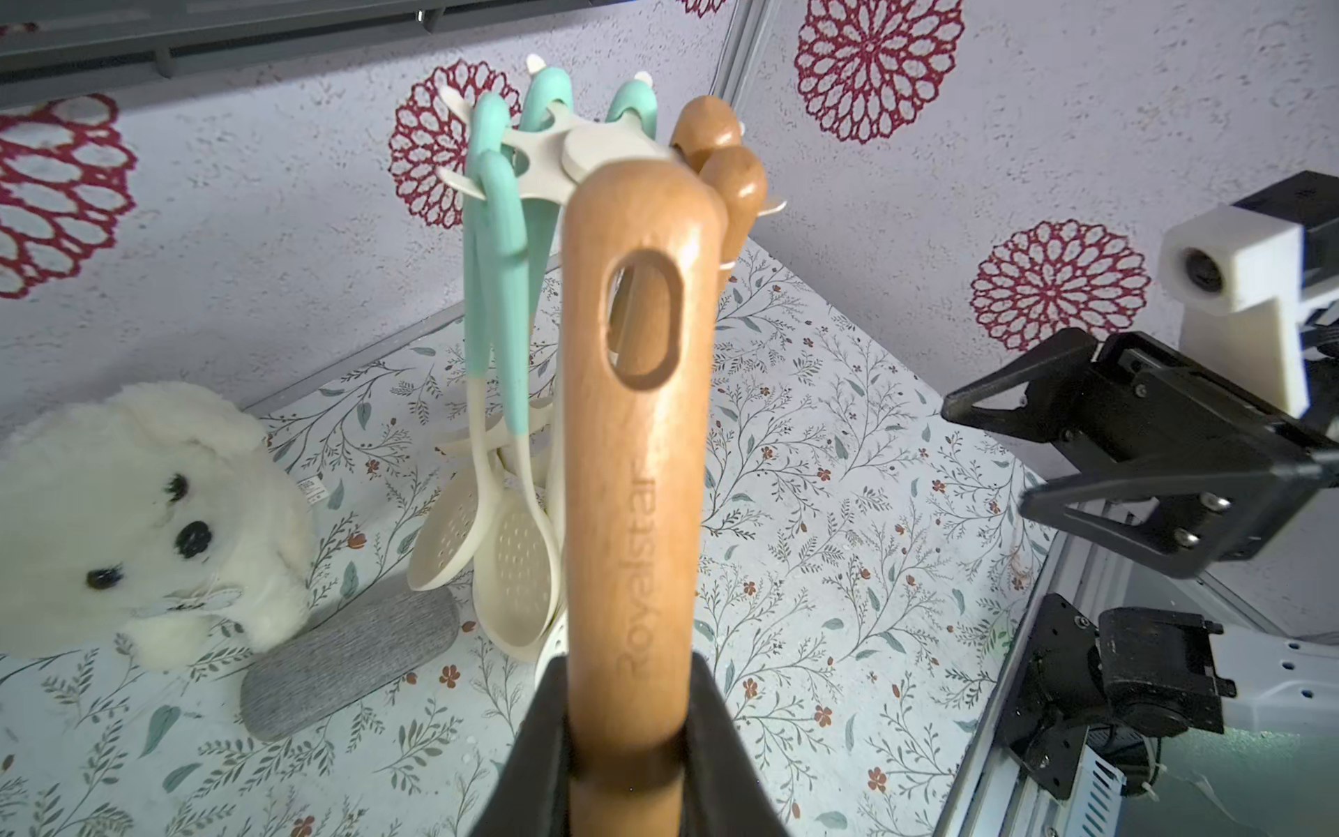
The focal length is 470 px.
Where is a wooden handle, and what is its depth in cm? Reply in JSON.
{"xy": [644, 207], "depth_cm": 5.3}
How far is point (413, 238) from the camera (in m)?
0.519
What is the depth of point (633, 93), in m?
0.152
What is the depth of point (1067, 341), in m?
0.260
